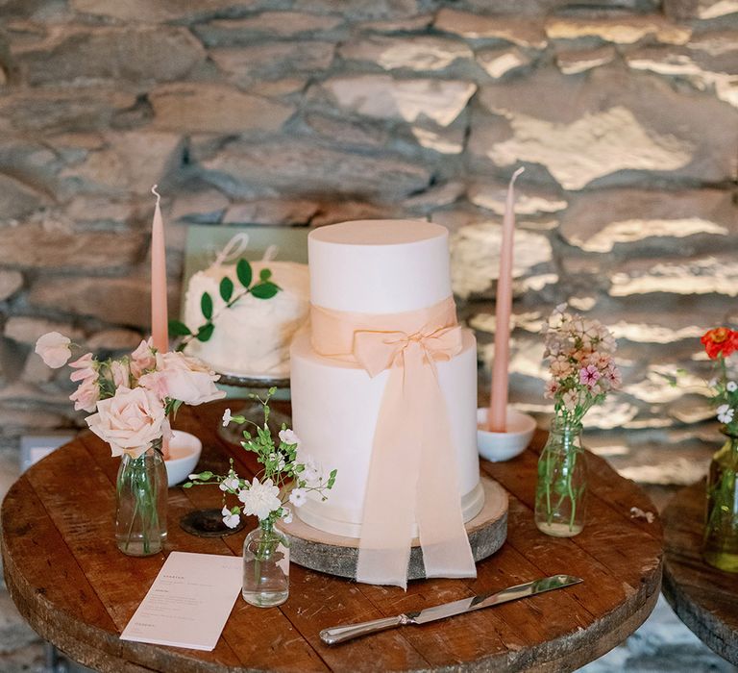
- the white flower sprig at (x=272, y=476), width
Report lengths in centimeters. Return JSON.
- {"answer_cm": 14.9}
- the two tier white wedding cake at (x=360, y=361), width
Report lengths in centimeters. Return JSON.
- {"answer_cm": 19.2}
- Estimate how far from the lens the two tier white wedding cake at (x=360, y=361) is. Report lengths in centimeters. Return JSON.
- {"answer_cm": 155.9}
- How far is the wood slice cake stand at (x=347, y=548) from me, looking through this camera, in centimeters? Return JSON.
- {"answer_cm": 157.3}
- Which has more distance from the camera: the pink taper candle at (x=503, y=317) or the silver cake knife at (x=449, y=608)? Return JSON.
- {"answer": "pink taper candle"}
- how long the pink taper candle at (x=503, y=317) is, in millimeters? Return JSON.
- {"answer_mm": 318}
